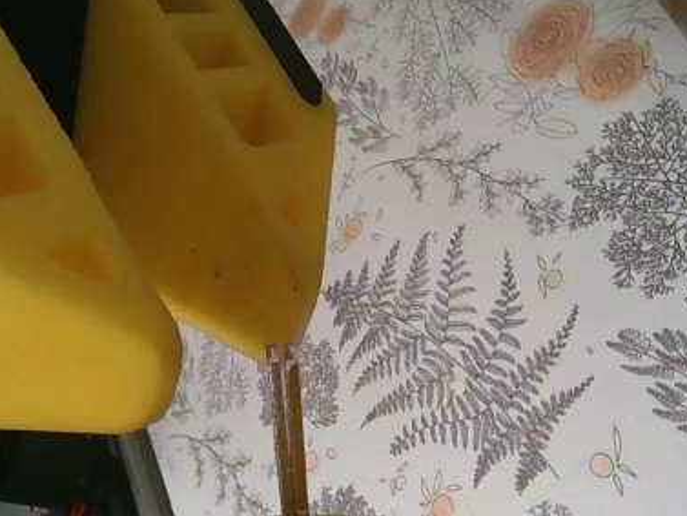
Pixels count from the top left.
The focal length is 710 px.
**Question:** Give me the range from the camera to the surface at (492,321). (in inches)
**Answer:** 11.7 in.

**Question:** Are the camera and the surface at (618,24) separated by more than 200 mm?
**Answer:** Yes.

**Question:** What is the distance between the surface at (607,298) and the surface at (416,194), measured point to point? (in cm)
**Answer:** 11.9 cm.

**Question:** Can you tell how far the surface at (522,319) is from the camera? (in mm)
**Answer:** 286 mm.

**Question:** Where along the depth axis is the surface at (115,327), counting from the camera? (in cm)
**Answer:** 6.6 cm.

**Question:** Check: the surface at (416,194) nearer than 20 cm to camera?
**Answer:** No.

